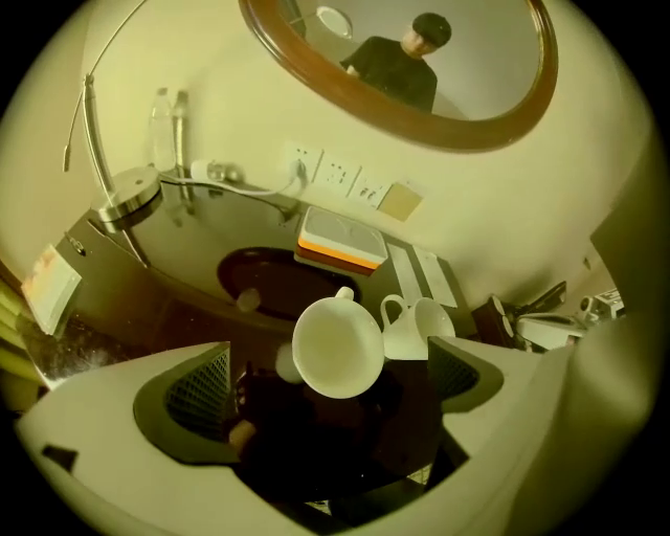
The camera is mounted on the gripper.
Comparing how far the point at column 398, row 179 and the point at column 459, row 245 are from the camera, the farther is the point at column 459, row 245.
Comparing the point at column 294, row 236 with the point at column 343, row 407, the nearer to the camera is the point at column 343, row 407.
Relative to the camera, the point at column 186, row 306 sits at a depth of 6.6 inches.
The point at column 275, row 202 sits 14.5 inches from the camera.
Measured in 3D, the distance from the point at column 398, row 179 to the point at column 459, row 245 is 14.8 inches.
